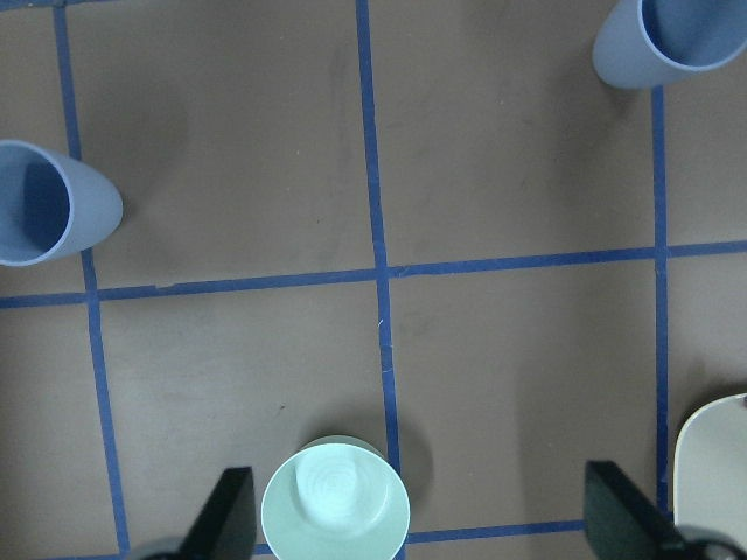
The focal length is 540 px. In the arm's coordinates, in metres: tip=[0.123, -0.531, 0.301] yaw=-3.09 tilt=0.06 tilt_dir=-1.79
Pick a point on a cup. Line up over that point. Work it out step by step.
Cup: pixel (61, 207)
Where the gripper would land: (387, 333)
Error right in the picture ≈ -0.266 m
Error up in the picture ≈ 0.112 m
Picture right, in the arm's axes = (cos(yaw), sin(yaw)) = (cos(-3.09), sin(-3.09)) = (-0.999, -0.052)
Picture up, in the arm's axes = (-sin(yaw), cos(yaw)) = (0.052, -0.999)
Move = error right × picture right + error up × picture up = -0.266 × (-0.999, -0.052) + 0.112 × (0.052, -0.999) = (0.272, -0.098) m
Goal = tip + move = (0.123, -0.531) + (0.272, -0.098) = (0.395, -0.629) m
Distance to move = √(0.272² + (-0.098)²) = 0.289 m
Lined up before moving (within 0.02 m)? 0.289 ≥ 0.02, so no
